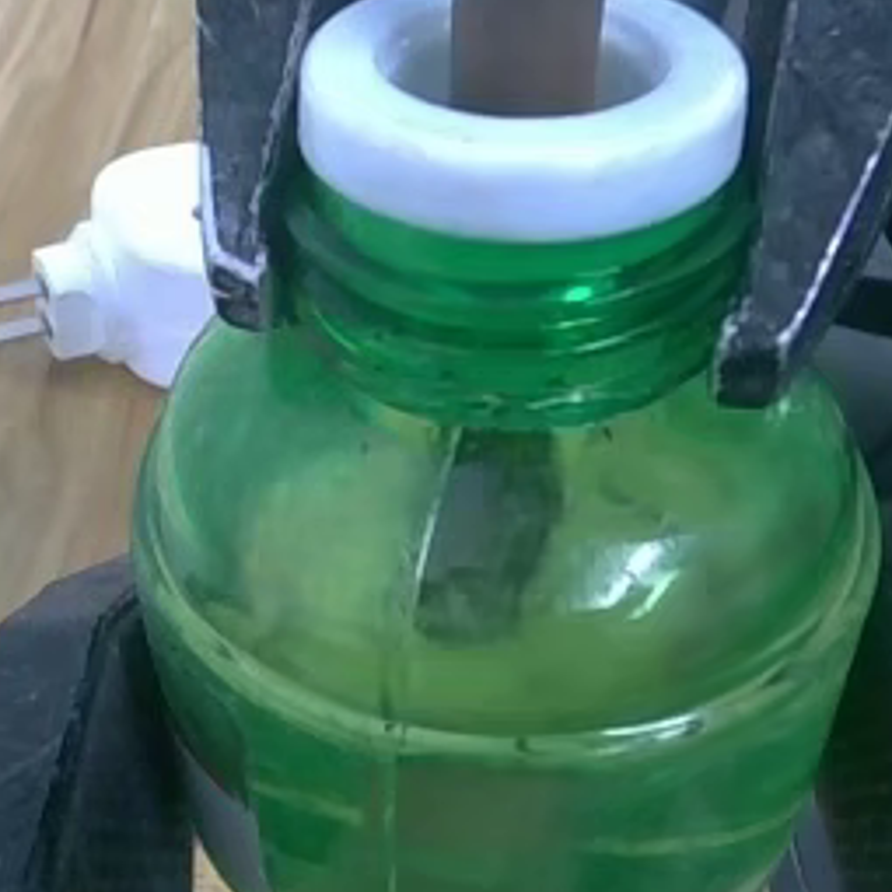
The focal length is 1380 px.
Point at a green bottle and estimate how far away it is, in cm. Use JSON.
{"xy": [505, 613], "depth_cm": 6.6}
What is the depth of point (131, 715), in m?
0.078
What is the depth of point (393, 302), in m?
0.063
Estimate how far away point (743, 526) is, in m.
0.068
